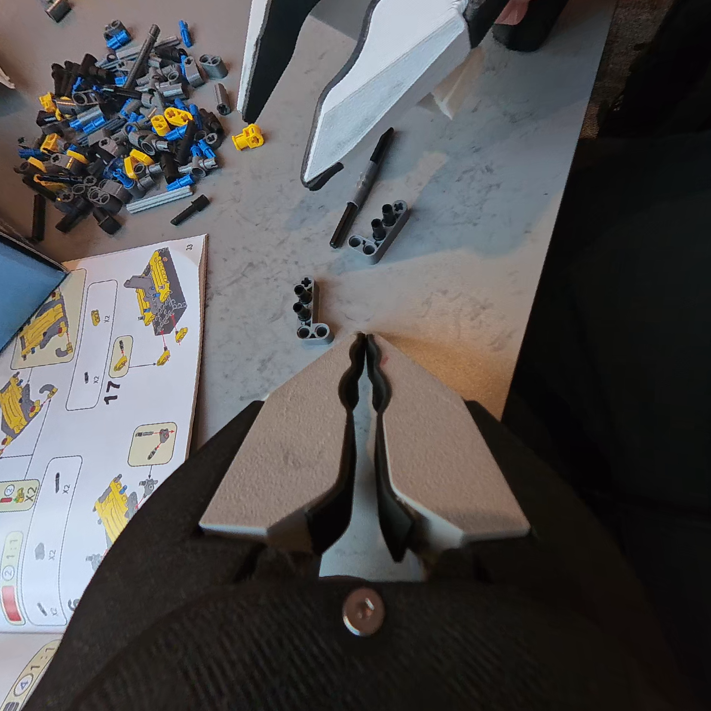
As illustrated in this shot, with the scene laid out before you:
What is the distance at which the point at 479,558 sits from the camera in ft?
0.19

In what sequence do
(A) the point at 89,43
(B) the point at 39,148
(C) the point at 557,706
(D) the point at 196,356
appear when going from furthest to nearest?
1. (A) the point at 89,43
2. (B) the point at 39,148
3. (D) the point at 196,356
4. (C) the point at 557,706

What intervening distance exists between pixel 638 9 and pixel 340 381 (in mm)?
1490

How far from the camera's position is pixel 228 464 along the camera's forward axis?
7.7 centimetres

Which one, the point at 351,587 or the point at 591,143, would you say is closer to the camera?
the point at 351,587

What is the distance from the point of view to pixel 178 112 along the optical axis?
207 millimetres

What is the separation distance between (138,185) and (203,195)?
4.3 centimetres

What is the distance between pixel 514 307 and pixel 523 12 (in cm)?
13.2

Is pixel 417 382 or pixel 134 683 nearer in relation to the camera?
pixel 134 683

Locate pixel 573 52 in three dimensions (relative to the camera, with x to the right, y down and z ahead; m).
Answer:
(0.107, -0.148, 0.173)

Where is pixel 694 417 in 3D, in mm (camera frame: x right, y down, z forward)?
(207, 38, 202)

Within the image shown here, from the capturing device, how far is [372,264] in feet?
0.54

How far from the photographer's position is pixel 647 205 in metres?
0.23

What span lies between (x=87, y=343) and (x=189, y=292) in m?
0.06

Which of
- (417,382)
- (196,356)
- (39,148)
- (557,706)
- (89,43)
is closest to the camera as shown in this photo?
(557,706)

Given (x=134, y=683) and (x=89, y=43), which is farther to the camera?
(x=89, y=43)

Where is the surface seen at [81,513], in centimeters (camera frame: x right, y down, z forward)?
(-11.8, 6.9, 15.0)

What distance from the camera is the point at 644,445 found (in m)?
0.22

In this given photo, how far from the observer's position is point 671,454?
0.21 m

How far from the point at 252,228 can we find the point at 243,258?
17mm

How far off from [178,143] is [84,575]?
0.22 meters

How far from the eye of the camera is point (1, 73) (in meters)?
0.26

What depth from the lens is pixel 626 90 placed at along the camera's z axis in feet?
2.11
